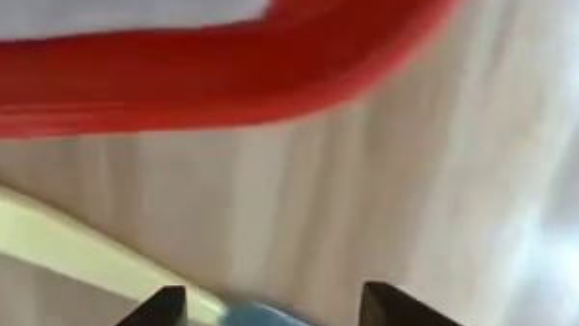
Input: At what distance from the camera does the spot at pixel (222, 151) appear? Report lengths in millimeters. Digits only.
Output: 210
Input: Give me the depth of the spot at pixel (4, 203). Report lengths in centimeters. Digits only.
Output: 18
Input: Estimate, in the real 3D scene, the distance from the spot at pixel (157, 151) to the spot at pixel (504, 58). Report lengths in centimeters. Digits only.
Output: 12
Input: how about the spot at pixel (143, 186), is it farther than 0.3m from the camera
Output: no
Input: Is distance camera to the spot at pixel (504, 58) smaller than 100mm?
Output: no
